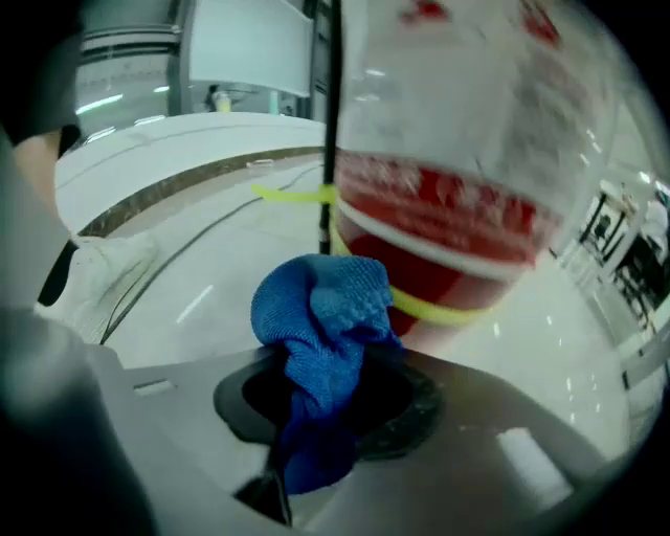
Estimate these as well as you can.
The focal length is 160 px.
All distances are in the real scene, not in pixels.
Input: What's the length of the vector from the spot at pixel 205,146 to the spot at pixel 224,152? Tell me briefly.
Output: About 5.2 inches.
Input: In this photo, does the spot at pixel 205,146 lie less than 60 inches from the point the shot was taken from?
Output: Yes.
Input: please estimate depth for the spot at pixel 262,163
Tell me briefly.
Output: Its depth is about 33.9 inches.
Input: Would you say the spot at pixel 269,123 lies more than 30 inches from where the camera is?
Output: Yes.
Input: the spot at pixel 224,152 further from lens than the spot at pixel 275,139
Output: No.
